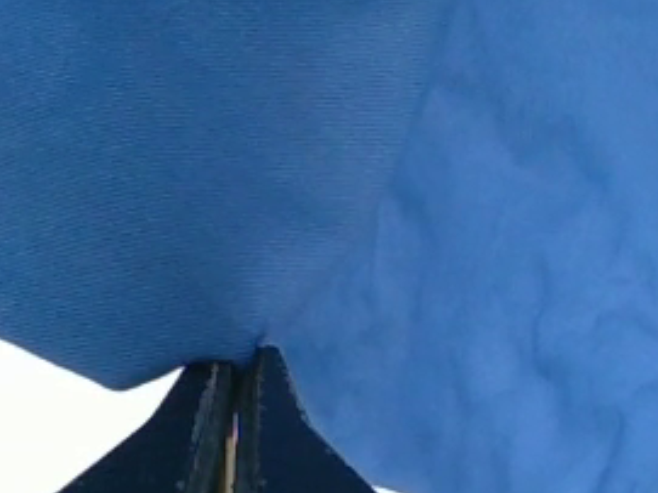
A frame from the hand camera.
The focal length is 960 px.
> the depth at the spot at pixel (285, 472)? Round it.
around 9 cm
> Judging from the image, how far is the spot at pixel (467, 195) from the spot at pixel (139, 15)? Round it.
around 10 cm
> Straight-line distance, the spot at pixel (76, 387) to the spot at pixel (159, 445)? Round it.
around 22 cm
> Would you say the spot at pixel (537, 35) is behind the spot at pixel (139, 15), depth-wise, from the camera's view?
yes
